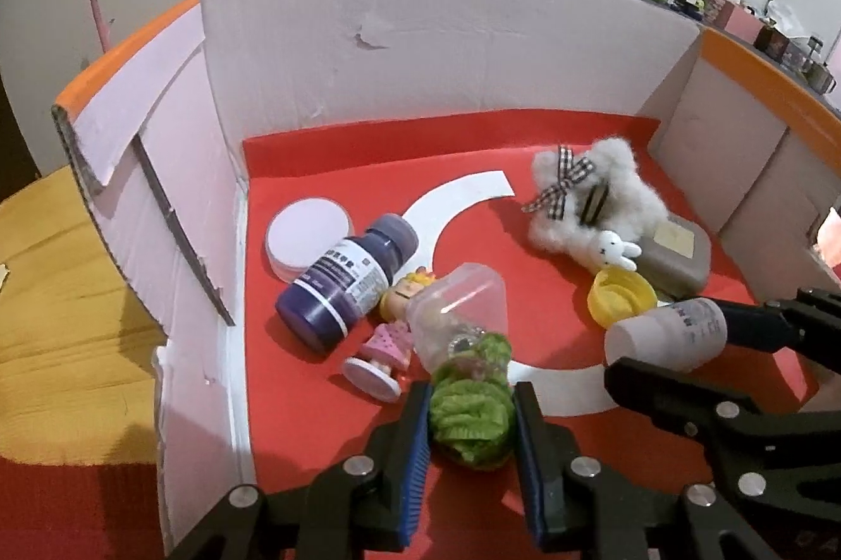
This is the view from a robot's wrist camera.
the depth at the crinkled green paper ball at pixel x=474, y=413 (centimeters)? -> 10.0 cm
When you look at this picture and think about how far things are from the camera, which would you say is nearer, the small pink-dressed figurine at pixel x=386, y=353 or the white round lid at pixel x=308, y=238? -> the small pink-dressed figurine
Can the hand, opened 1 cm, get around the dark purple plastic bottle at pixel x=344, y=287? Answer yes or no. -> no
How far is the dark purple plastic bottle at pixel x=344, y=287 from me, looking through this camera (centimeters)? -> 12.3 cm
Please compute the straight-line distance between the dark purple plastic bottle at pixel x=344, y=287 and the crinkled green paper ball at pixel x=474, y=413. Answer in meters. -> 0.059 m
